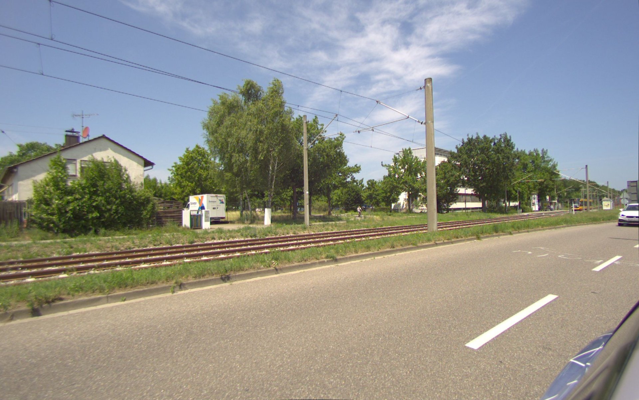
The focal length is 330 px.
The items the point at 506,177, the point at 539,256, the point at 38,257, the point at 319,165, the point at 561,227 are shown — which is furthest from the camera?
the point at 506,177

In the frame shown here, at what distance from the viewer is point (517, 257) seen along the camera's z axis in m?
8.48

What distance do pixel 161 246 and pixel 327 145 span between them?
21207 millimetres

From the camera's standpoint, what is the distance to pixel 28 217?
1725cm

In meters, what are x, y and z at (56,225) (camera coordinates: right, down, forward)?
(-13.58, 1.50, 17.35)

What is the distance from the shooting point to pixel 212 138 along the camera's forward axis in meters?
29.8

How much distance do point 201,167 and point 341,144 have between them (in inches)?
1198

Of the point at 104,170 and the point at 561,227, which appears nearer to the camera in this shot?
the point at 561,227

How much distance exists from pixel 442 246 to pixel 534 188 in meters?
78.1

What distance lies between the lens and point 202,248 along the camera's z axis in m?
12.9

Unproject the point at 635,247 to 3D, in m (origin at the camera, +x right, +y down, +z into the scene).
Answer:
(10.04, 1.56, 10.36)

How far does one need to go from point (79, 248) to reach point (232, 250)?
5.71m

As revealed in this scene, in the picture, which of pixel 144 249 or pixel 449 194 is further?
pixel 449 194

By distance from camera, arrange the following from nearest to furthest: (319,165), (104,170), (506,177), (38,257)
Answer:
(38,257), (104,170), (319,165), (506,177)

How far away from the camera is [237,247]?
13.9m

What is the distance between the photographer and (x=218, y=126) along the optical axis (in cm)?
3192

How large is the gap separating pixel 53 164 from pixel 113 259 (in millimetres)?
10870

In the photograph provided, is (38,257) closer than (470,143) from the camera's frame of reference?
Yes

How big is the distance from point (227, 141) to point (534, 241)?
82.9ft

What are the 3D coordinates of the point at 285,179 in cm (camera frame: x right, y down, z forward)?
(-299, -163, 3338)

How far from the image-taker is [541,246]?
418 inches

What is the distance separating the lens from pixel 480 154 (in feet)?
176

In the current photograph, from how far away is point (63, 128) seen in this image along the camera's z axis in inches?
1199
